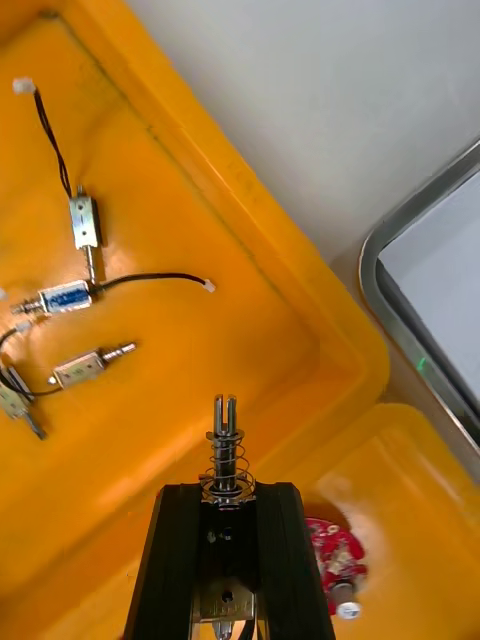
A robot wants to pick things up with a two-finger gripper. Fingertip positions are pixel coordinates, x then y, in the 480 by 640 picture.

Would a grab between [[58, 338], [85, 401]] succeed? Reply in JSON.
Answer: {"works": true}

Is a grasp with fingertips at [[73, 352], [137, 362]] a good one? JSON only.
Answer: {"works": false, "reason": "slips"}

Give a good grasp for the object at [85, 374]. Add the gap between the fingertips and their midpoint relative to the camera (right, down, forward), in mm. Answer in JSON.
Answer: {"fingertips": [[88, 334], [110, 384]], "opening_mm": 36, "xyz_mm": [-86, 33, 256]}

